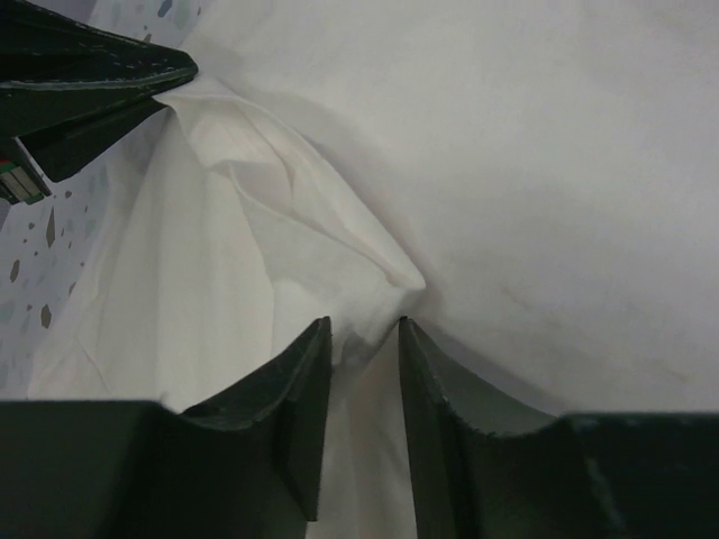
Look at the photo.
Depth reading at the spot at pixel <488, 109>? -> 0.155 m
does the spot at pixel <261, 468> sit further than 0.02 m away from the lens
Write 1 for yes and 0 for no. -> 1
How far from the camera would you say the spot at pixel <352, 409> is? -> 0.168 m
how far away is the spot at pixel <93, 240> from the camera in this shot -> 0.293 m
